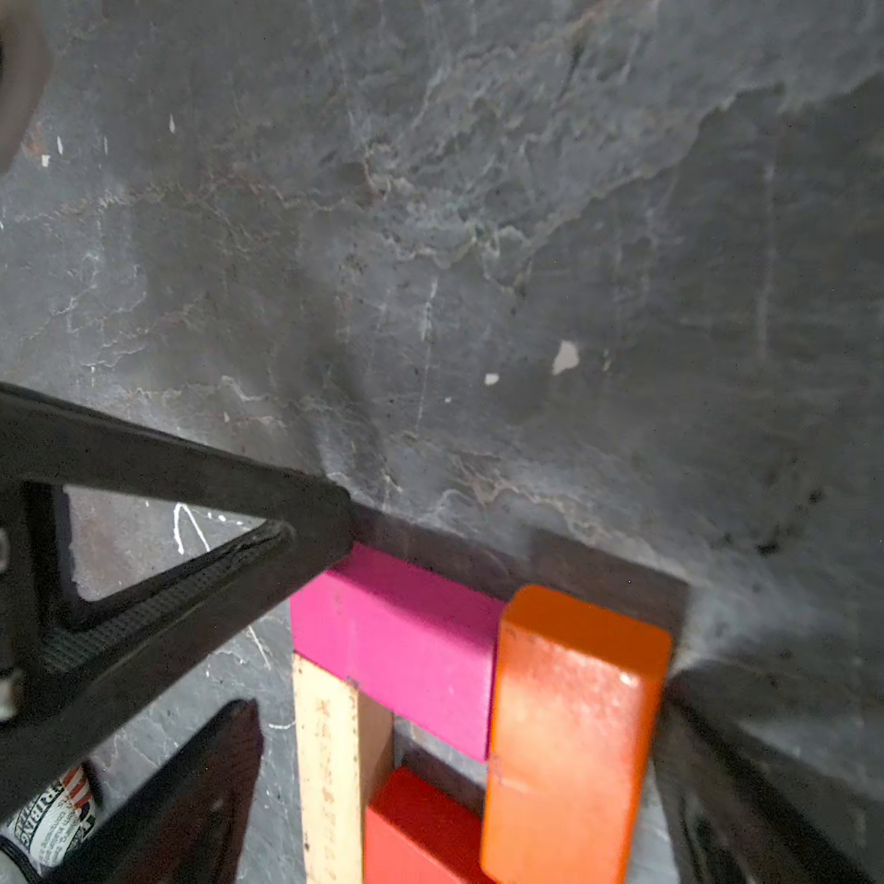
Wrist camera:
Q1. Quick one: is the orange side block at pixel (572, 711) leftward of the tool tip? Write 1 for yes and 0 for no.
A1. 0

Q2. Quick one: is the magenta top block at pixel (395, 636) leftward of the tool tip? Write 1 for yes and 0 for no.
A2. 1

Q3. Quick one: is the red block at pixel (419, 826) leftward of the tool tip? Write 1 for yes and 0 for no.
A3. 1

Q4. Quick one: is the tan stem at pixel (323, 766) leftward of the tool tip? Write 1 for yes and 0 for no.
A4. 1

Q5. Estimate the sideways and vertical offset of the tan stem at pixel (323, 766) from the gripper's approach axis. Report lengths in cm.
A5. left: 3.9 cm and down: 4.7 cm

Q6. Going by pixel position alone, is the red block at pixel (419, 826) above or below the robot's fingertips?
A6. below

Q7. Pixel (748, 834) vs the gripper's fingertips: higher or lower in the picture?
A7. lower

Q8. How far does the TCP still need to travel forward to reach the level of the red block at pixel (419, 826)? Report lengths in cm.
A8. 0.9 cm

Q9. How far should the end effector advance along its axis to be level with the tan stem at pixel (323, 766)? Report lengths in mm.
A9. 22 mm

